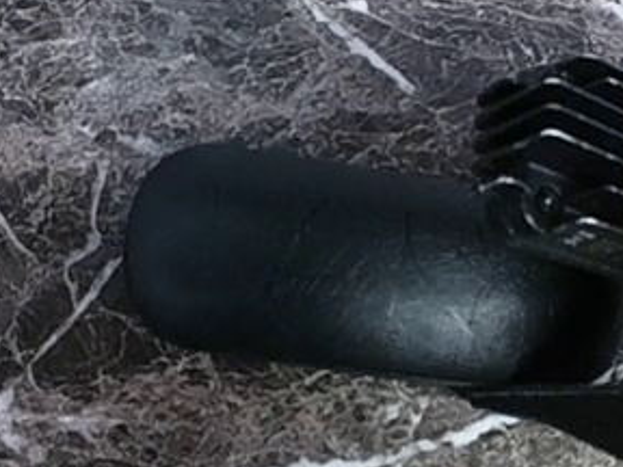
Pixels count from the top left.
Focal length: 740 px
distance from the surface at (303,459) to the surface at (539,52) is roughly 18.2 centimetres
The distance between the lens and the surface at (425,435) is 23.4 centimetres.
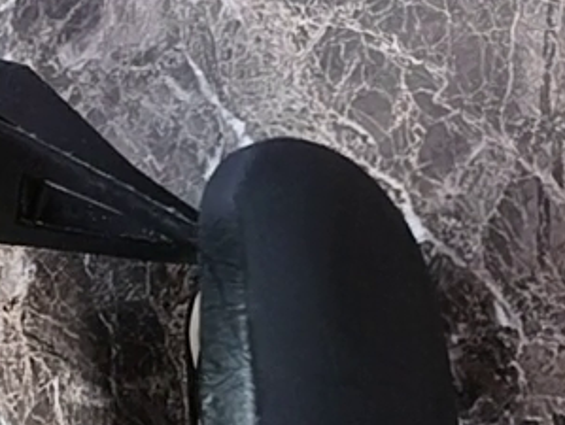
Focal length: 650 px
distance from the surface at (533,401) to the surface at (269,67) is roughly 12.8 centimetres
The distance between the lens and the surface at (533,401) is 13.5 centimetres.
